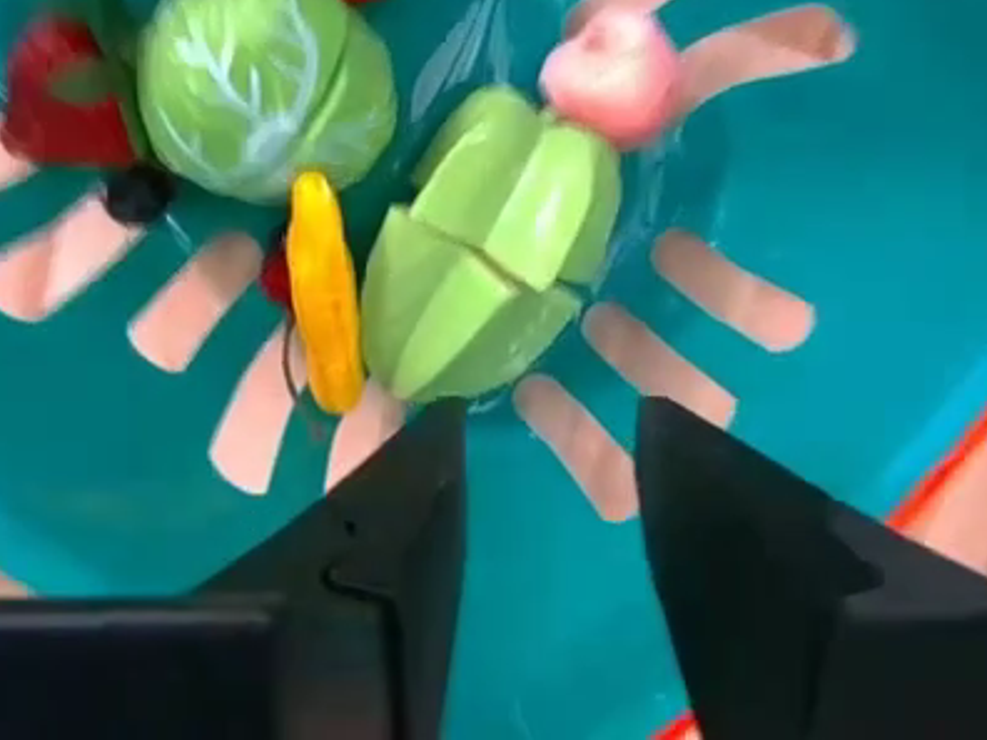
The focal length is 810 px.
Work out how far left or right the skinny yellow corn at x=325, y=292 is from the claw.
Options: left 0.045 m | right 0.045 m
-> left 0.045 m
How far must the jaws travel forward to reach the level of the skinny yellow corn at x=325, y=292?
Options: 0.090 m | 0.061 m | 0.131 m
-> 0.061 m
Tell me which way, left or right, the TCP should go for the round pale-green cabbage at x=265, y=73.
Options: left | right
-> left
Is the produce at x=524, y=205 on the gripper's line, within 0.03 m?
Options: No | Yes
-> Yes
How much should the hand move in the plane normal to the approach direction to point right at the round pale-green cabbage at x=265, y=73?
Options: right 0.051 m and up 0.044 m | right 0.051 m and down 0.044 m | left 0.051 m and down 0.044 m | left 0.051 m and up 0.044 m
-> left 0.051 m and up 0.044 m
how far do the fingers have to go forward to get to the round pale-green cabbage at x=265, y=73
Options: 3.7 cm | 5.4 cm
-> 5.4 cm
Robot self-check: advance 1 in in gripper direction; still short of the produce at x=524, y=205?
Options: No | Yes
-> Yes
